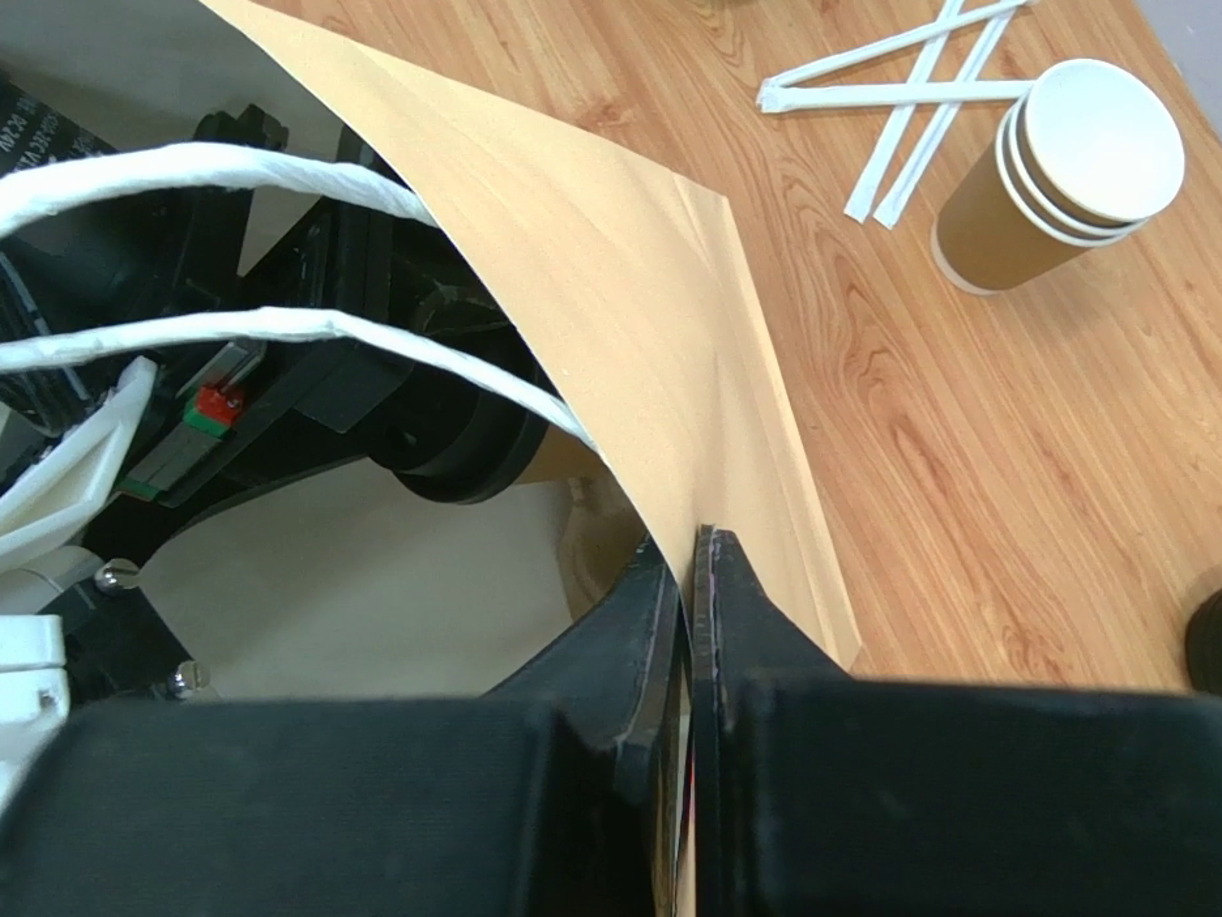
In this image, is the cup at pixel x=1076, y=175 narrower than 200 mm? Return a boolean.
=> True
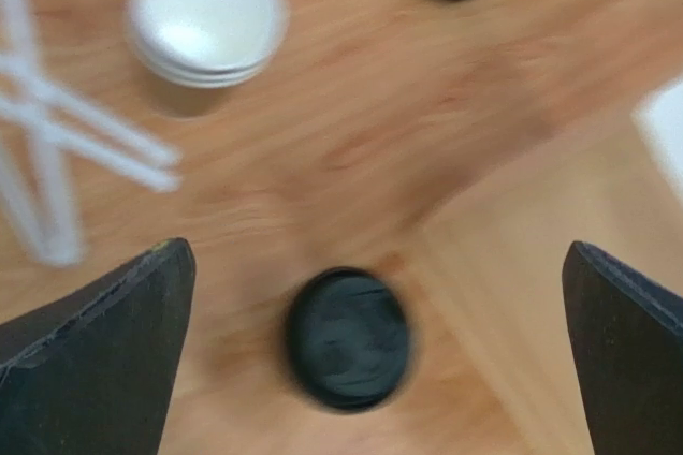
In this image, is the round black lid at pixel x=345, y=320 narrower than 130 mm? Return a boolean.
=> True
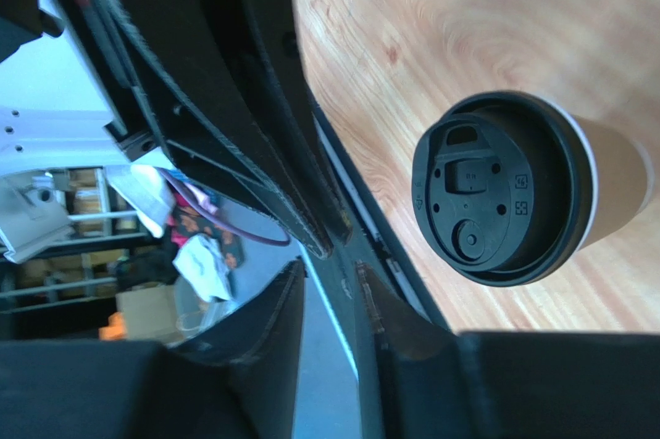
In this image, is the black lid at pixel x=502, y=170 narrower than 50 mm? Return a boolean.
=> False
